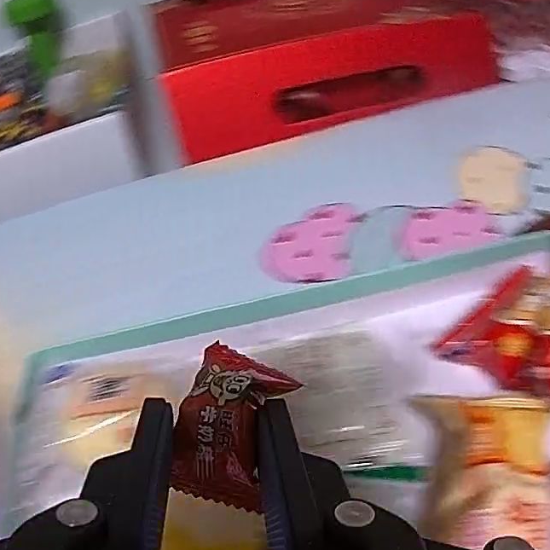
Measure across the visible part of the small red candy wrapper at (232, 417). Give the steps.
Actual span ≈ 3.8 cm
Edge pixels: (207, 500), (251, 359)
Span in pixels = sqrt((251 - 207)^2 + (500 - 359)^2) = 148 px
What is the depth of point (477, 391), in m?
0.22
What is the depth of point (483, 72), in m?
0.43
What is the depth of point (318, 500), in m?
0.08
